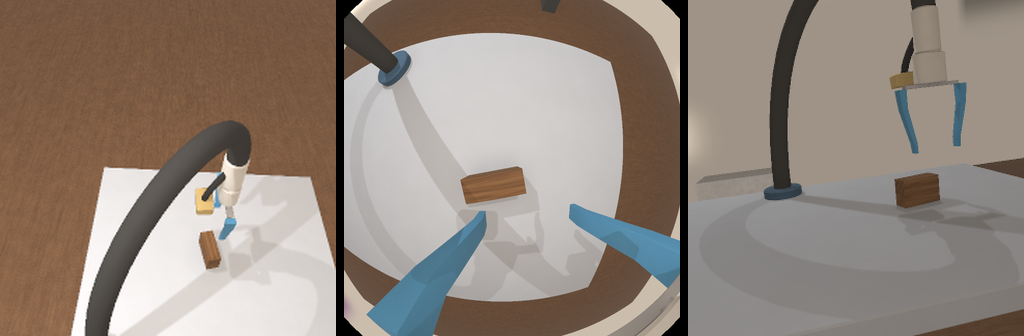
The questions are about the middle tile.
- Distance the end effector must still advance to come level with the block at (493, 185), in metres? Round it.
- 0.05 metres
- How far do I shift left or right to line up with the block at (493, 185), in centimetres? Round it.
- left 4 centimetres
